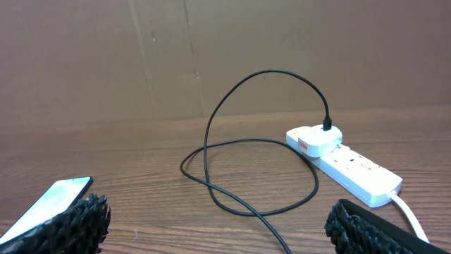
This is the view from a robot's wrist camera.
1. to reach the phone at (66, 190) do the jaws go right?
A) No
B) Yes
A) No
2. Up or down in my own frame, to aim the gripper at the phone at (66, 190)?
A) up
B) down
B) down
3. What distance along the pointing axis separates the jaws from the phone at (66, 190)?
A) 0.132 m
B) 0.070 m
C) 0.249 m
C) 0.249 m
